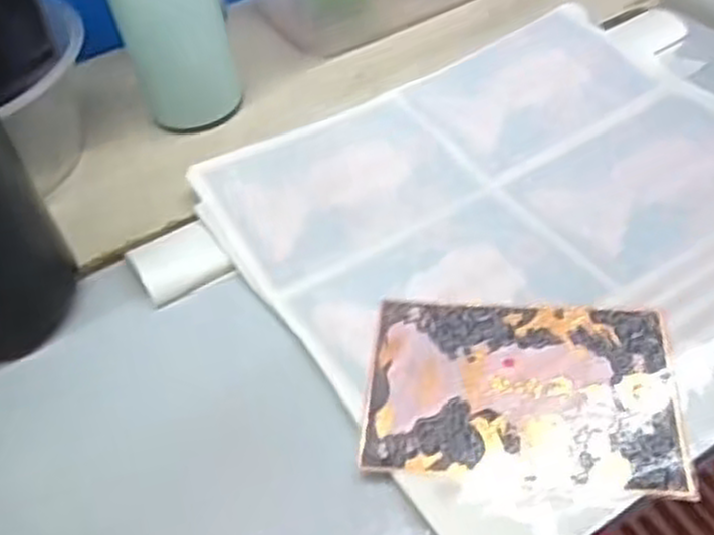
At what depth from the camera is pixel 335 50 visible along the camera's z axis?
0.556 meters

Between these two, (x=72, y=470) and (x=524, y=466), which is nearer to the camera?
(x=524, y=466)

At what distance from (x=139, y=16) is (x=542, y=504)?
34.5cm

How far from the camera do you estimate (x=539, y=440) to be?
1.116ft

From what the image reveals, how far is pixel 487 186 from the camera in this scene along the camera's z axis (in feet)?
1.481

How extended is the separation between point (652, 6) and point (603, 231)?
22.8 centimetres

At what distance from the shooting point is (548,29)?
52.2cm

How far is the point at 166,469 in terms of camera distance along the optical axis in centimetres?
45.4

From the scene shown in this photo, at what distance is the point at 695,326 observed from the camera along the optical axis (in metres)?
0.370

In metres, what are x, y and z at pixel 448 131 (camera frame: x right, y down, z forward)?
(0.056, -0.084, 0.479)

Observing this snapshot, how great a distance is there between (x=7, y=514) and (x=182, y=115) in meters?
0.253

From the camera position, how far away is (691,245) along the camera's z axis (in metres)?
0.407

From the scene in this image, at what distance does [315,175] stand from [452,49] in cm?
16.0

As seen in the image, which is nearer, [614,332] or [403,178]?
[614,332]

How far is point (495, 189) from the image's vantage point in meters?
0.449

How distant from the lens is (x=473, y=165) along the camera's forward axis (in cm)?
46.2

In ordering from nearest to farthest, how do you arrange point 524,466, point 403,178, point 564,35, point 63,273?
point 524,466 < point 63,273 < point 403,178 < point 564,35

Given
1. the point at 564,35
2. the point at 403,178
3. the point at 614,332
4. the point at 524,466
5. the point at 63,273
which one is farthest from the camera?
the point at 564,35

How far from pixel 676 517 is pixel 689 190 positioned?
0.177 m

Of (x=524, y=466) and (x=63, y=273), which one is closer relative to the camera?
(x=524, y=466)

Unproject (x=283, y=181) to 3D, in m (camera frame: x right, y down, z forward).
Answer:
(-0.043, -0.051, 0.454)

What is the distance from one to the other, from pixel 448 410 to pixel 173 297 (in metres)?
0.161

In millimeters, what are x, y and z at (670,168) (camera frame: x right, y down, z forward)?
(178, -57, 445)
